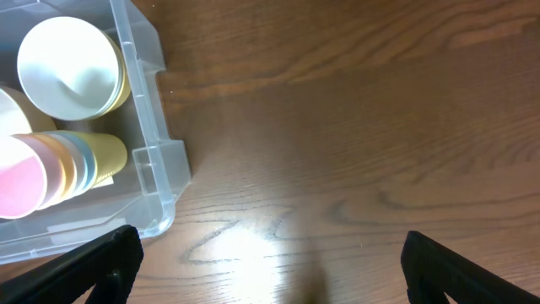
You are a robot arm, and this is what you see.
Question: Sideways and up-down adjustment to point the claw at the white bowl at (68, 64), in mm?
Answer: 253 mm left, then 28 mm up

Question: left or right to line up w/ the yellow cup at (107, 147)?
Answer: left

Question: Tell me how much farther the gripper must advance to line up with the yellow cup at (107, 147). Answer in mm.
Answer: 242 mm

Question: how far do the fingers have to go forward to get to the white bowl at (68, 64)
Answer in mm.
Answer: 282 mm

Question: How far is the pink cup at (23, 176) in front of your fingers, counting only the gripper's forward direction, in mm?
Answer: 138 mm

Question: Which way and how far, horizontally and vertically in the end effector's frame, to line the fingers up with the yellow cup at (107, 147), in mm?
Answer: 204 mm left, then 68 mm down

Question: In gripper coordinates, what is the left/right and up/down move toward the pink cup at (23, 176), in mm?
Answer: 220 mm left, then 50 mm down

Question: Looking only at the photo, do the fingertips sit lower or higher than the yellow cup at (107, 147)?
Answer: lower

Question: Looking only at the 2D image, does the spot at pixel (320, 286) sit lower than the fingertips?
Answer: yes

